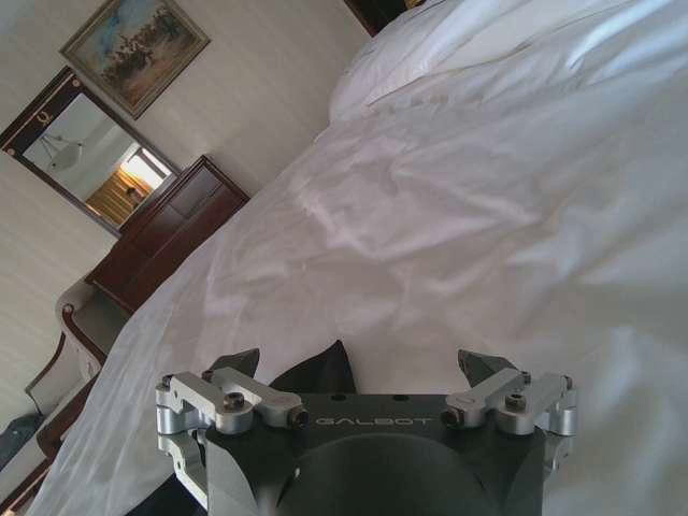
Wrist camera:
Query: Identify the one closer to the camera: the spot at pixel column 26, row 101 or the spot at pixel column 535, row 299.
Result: the spot at pixel column 535, row 299
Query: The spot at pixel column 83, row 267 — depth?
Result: around 3196 mm
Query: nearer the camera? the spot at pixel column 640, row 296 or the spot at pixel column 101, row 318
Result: the spot at pixel column 640, row 296
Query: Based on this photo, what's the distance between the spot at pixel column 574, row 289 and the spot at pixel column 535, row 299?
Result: around 23 mm
